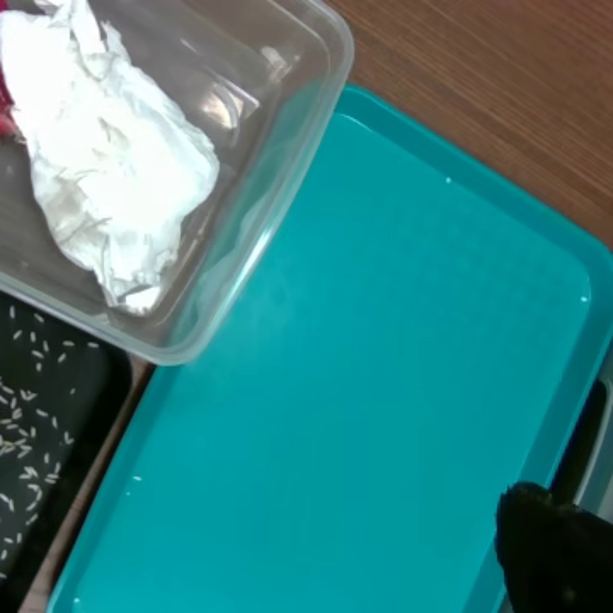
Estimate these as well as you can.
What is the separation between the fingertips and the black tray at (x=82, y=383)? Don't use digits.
two hundred fifty-eight millimetres
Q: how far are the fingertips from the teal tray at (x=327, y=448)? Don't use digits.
two hundred ninety-six millimetres
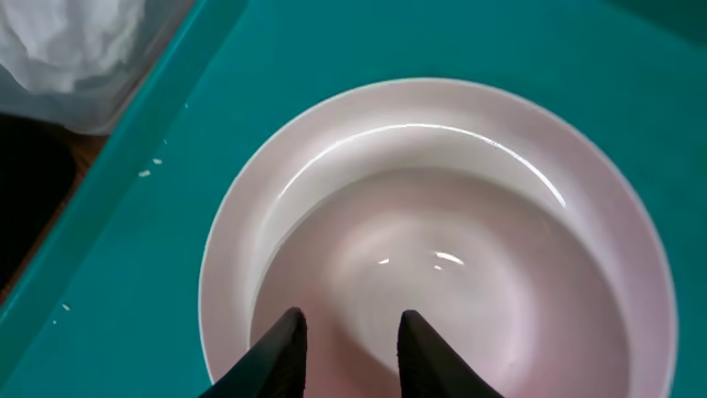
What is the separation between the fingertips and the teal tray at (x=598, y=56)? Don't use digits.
one hundred sixty millimetres
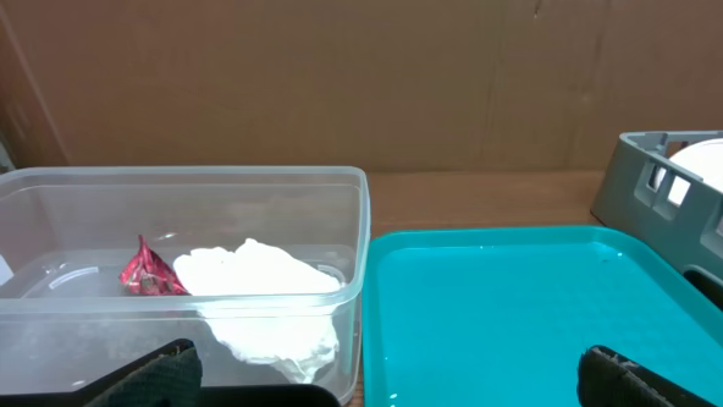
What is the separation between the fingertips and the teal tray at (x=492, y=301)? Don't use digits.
two hundred eighty-six millimetres
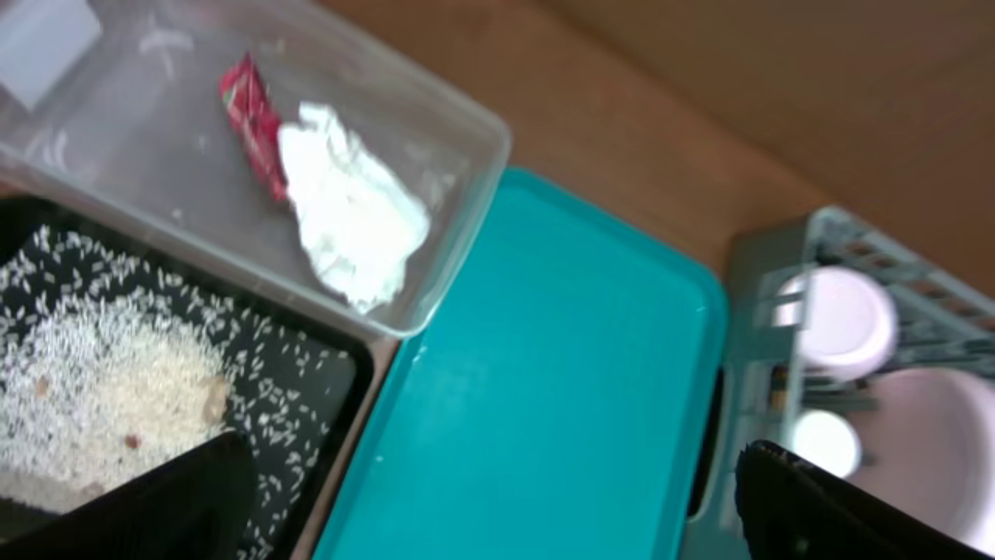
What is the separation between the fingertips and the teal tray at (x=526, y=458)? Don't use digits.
three hundred seventy millimetres
